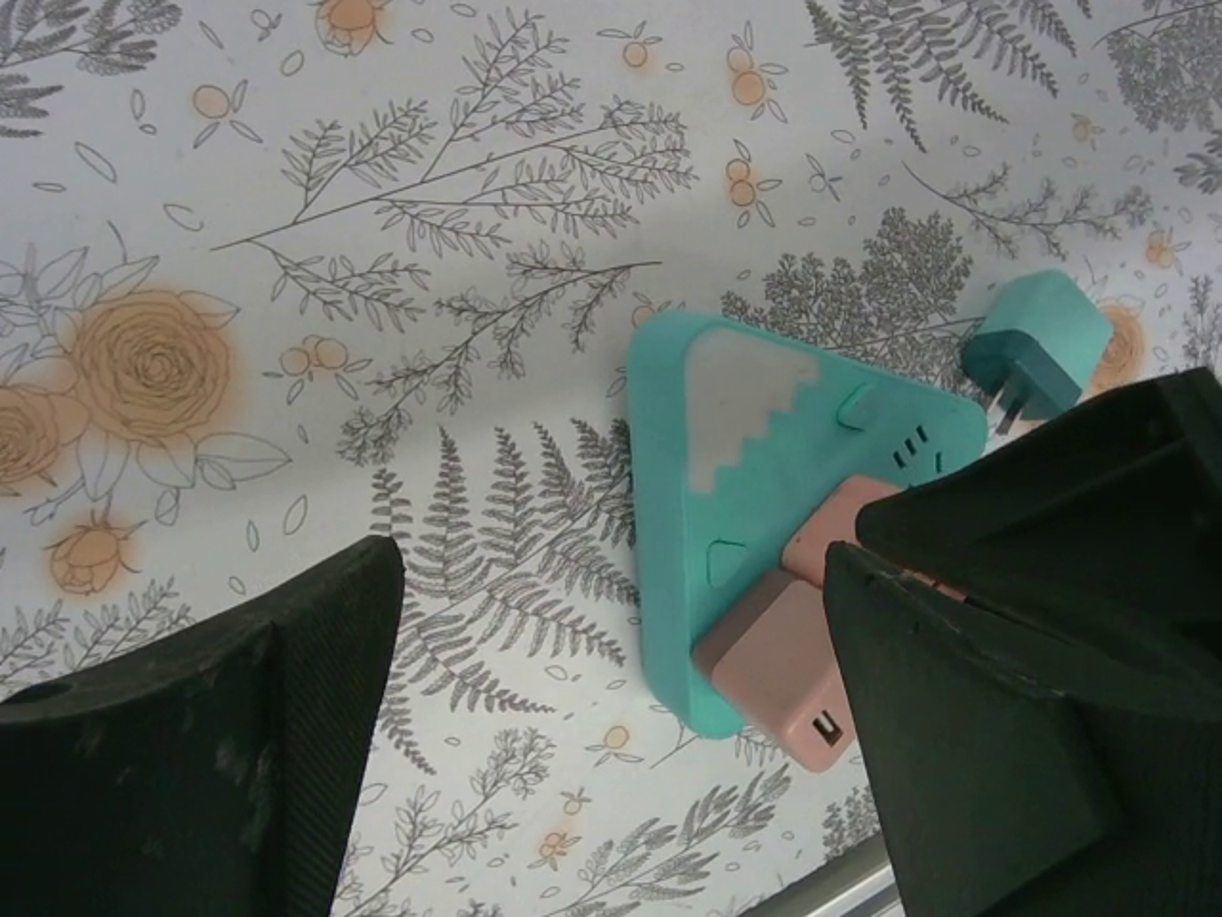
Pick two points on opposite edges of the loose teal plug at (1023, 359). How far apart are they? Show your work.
Physical size: about 5.1 cm
Edge pixels: (988, 392), (1090, 299)
Size in pixels = sqrt((1090 - 988)^2 + (392 - 299)^2) = 138 px
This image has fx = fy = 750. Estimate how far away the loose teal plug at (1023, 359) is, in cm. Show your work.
Depth = focal length * physical size / size in pixels = 750 * 5.1 / 138 = 27.7 cm
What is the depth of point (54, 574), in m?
0.208
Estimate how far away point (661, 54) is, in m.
0.253
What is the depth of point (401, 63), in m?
0.228
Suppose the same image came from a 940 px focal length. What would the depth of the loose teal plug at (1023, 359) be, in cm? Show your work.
Depth = focal length * physical size / size in pixels = 940 * 5.1 / 138 = 34.7 cm
